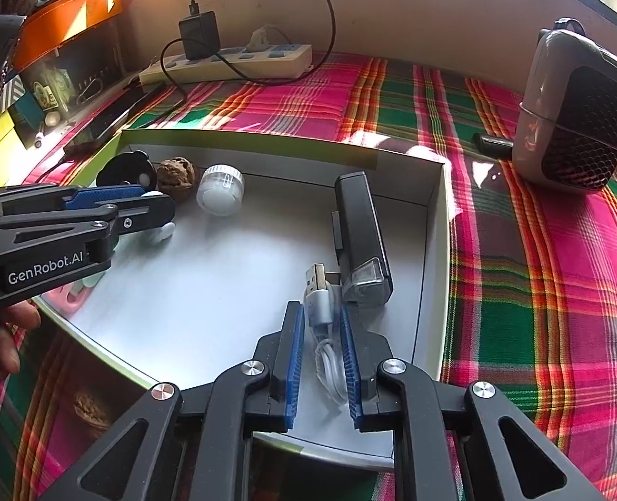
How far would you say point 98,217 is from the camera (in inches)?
4.17

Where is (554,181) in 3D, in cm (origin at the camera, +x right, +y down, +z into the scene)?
(19.5, -5.3, 16.7)

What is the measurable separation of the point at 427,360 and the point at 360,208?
0.07 metres

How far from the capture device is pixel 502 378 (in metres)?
0.11

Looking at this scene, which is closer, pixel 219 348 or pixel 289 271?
pixel 219 348

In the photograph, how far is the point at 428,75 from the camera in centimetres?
31.6

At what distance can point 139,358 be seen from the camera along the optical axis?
124 mm

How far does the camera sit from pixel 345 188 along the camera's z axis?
5.70 inches

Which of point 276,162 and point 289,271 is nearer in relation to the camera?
point 289,271

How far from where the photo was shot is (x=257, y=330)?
0.436 ft

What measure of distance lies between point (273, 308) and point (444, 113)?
255mm

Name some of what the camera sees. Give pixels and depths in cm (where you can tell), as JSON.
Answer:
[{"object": "walnut", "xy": [177, 173], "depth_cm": 16.5}, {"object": "coiled white USB cable", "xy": [325, 322]}, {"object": "white jar", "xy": [221, 190], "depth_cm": 15.6}, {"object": "power strip", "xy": [235, 61], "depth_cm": 29.9}, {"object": "grey speaker", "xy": [577, 108]}, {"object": "shallow white box", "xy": [434, 212]}]

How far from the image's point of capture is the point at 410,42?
321 millimetres

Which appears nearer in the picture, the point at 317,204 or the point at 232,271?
the point at 232,271

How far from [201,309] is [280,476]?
0.09 metres

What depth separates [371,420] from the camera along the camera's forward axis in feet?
0.22

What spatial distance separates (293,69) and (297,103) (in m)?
0.08

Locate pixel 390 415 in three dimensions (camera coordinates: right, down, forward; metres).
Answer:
(0.021, 0.044, 0.066)
